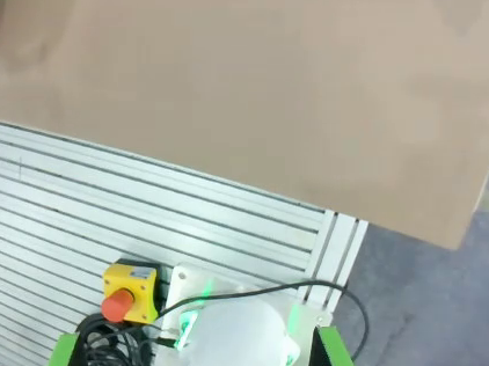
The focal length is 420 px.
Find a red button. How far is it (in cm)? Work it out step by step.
Position in the image: (118, 304)
Opposite edges: (108, 318), (127, 289)
Size in the image = √((127 - 108)² + (318 - 289)²) = 35 px
Real size ≈ 5.0 cm
Distance = focal length · real size / size in the image = 420 · 5.0 / 35 = 60.0 cm
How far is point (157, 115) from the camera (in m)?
0.414
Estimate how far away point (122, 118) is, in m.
0.426
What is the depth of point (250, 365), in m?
0.494
